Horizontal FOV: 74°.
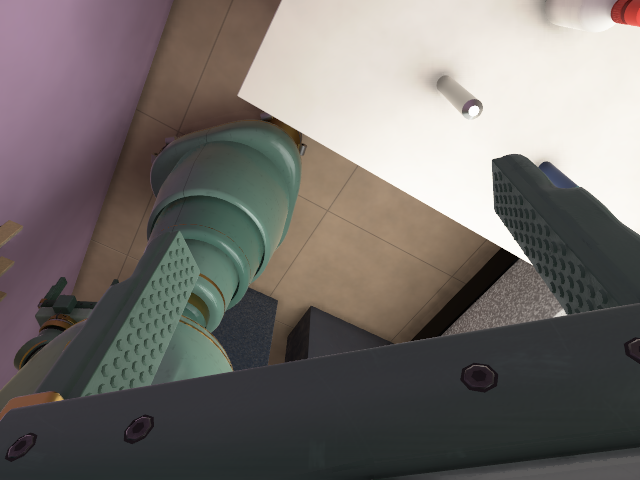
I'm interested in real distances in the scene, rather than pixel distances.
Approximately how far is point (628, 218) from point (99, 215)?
165.8 centimetres

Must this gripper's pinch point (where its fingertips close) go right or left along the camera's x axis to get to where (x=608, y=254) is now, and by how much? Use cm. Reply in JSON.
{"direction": "right", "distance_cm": 5.4}

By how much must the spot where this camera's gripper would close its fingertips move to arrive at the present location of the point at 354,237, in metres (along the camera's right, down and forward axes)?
(0.131, -0.003, 1.517)

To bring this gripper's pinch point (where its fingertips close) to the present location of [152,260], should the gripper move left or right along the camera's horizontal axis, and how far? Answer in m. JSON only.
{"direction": "left", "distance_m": 0.060}

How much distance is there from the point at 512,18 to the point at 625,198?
365 mm

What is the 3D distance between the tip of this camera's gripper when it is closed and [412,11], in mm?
525

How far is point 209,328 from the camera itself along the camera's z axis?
0.880 meters

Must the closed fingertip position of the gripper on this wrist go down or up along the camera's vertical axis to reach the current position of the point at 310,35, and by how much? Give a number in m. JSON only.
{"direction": "up", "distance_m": 0.275}

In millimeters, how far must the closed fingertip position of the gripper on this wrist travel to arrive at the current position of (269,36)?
520

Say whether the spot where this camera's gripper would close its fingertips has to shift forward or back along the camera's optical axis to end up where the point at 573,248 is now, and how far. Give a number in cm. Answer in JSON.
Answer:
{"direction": "back", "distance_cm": 6.0}

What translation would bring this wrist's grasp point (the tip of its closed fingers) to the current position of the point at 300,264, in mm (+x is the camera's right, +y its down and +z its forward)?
(-85, 108, 1590)

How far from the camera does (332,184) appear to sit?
1551 mm

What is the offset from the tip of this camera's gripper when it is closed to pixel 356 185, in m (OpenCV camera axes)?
(0.129, -0.192, 1.399)

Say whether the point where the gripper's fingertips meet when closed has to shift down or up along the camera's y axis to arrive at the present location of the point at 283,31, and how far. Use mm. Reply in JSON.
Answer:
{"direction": "up", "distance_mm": 280}

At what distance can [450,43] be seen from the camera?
587mm

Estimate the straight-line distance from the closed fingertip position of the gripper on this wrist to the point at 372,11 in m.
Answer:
0.517

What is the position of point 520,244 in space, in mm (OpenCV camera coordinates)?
(60, 1, 127)

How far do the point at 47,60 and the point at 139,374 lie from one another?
848 mm

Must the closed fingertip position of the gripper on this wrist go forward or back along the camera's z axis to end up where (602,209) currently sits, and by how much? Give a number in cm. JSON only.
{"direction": "back", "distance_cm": 5.2}

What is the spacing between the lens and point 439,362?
6.0cm
